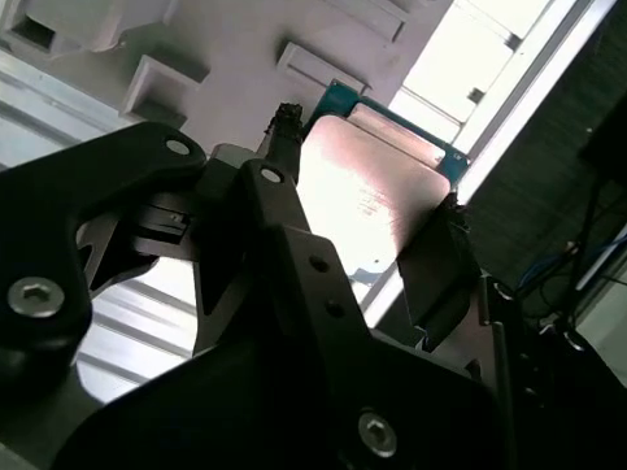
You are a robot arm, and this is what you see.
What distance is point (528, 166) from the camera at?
I'd estimate 125.6 centimeters.
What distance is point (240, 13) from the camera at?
I'd estimate 29.9 centimeters.
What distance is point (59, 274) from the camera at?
I'd estimate 6.8 centimeters.
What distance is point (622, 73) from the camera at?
I'd estimate 116.1 centimeters.
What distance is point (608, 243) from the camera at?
I'd estimate 109.7 centimeters.
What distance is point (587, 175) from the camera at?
I'd estimate 127.7 centimeters.
